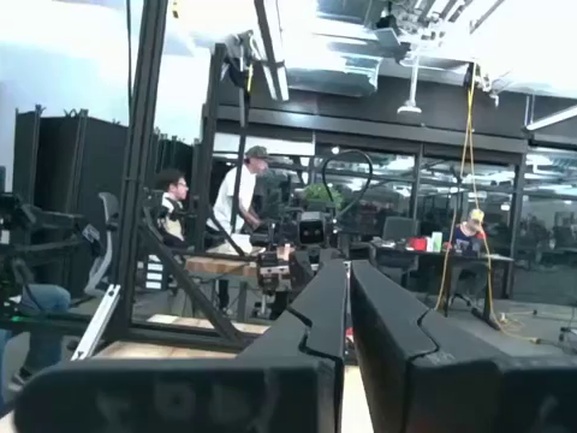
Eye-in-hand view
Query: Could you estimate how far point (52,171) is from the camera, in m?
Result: It's roughly 3.544 m from the lens.
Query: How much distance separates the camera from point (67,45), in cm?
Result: Around 364.5 cm.
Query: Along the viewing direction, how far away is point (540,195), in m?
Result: Roughly 4.635 m.
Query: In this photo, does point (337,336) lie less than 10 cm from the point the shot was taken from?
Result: yes
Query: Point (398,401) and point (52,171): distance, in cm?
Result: My estimate is 406.9 cm.
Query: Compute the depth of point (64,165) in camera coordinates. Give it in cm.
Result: 350.0 cm or so.
